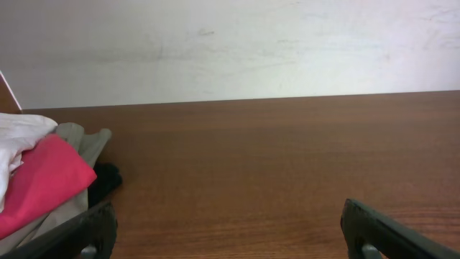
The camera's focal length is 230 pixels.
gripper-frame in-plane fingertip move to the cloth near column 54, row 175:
209mm left; 96mm down.
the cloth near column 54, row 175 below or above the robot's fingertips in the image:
Above.
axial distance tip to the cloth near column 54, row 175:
151mm.
